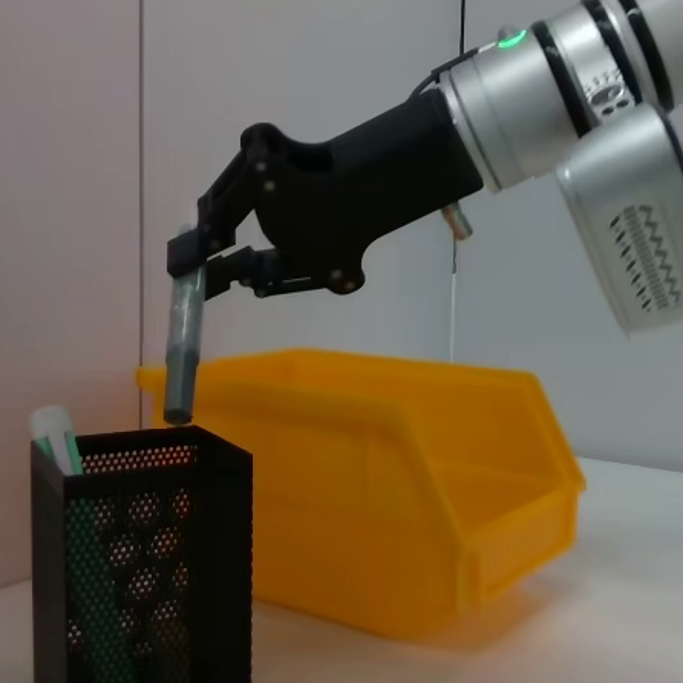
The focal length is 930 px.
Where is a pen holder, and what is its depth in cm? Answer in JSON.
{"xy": [138, 565], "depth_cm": 34.5}
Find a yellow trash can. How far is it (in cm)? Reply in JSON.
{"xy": [408, 473], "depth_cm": 42.4}
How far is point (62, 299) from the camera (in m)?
0.524
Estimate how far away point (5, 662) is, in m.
0.418
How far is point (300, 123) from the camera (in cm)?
70.1
